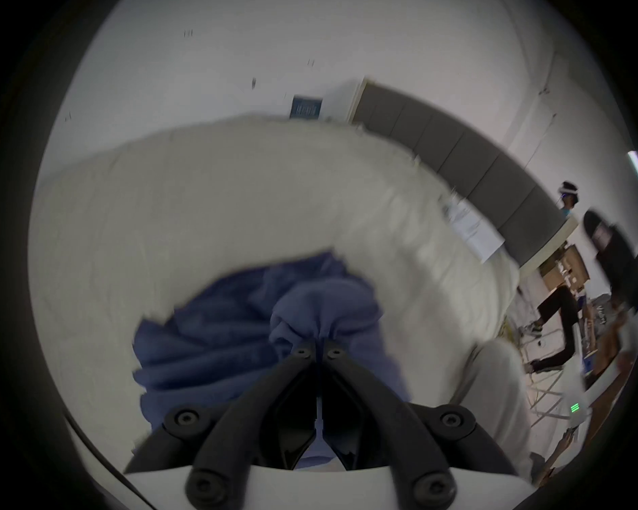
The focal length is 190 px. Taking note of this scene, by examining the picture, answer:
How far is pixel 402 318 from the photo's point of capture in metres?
0.251

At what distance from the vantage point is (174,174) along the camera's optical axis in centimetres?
30.1

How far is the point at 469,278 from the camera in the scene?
34.4 centimetres

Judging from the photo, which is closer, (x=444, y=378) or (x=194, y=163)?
(x=444, y=378)

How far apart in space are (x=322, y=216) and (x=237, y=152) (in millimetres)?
276

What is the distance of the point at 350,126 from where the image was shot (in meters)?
0.699

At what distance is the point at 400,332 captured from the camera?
0.237m

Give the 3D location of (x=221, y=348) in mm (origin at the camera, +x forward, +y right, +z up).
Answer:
(159, -96, -92)

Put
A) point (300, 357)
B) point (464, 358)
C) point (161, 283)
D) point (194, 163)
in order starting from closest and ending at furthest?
point (300, 357) → point (161, 283) → point (464, 358) → point (194, 163)

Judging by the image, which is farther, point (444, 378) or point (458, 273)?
point (458, 273)

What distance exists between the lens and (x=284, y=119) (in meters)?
0.629

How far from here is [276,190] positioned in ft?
1.096

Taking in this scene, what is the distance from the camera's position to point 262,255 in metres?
0.251

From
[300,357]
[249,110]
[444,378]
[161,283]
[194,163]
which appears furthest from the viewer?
[249,110]

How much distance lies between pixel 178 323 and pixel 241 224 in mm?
166

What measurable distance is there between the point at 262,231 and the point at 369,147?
51.6 centimetres

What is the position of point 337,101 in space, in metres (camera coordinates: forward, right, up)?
(0.920, 0.111, 0.937)

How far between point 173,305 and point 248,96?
991 millimetres

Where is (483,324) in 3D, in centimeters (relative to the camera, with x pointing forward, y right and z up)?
(28.4, 34.2, -14.3)

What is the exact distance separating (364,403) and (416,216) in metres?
0.435

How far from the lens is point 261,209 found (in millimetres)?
298

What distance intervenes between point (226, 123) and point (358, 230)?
23.57 inches

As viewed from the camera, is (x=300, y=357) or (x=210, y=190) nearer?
(x=300, y=357)
